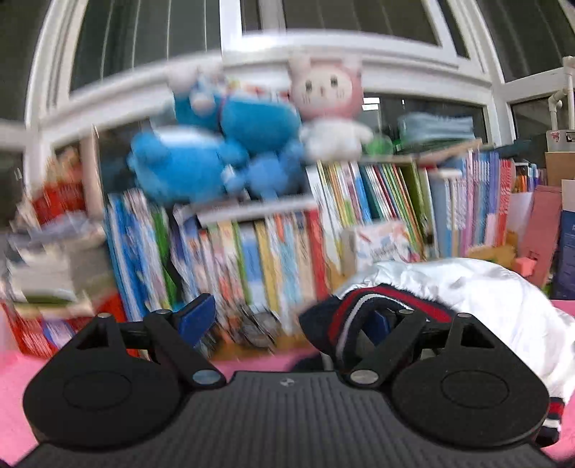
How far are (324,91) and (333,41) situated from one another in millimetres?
193

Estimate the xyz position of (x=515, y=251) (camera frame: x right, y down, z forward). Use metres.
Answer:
(0.540, 0.042, 0.465)

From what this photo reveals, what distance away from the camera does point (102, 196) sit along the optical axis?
367mm

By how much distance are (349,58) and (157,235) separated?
571 mm

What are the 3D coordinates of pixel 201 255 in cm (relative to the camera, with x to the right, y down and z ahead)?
(-14.2, 3.5, 43.3)

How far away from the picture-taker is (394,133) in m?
0.580

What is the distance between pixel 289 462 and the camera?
35 mm

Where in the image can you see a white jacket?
(478,292)

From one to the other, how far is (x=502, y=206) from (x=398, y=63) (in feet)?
1.463

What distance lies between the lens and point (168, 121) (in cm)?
43.1

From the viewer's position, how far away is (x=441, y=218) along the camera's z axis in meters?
0.487

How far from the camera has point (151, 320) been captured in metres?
0.087

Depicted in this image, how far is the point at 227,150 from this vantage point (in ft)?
1.390

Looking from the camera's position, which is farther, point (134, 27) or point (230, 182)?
point (134, 27)

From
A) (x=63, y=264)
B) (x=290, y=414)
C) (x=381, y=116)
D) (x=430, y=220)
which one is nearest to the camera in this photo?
(x=290, y=414)

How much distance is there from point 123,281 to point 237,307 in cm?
20.1

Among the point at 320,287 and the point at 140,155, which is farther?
the point at 320,287

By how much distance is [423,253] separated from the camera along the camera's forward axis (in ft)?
1.677
